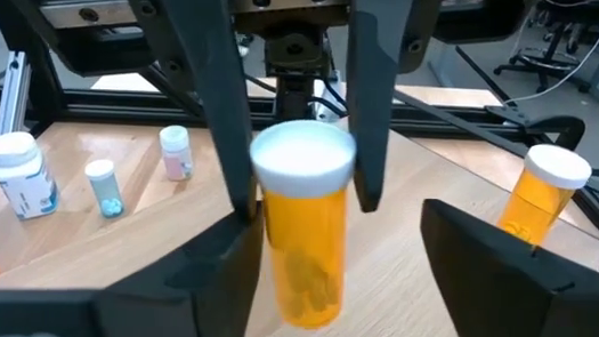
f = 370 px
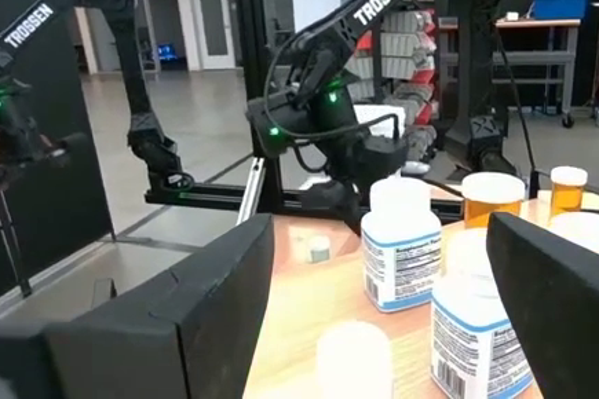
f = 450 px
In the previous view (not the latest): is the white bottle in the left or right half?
left
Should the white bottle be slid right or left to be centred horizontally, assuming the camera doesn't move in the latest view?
left
